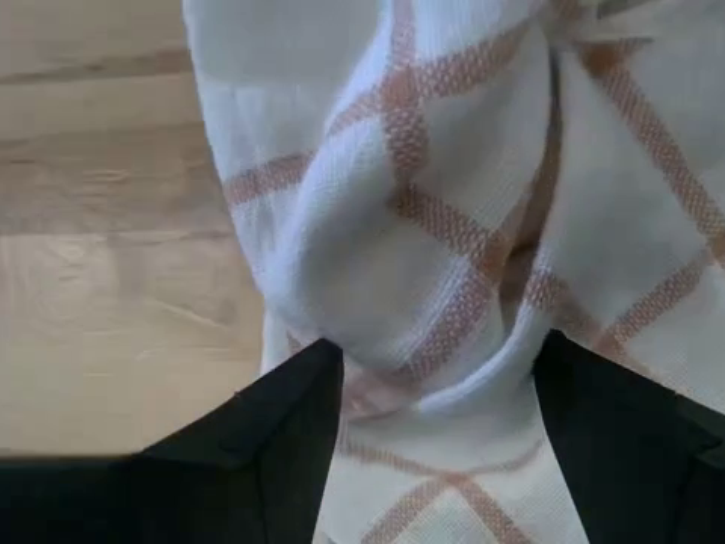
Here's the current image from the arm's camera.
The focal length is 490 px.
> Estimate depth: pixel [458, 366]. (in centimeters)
Estimated at 11 cm.
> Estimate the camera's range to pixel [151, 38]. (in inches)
Maybe 5 in.
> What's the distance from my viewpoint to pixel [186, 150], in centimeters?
Pixel [186, 150] sits about 14 cm away.
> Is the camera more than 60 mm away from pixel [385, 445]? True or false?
true
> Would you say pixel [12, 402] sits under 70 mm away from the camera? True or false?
false
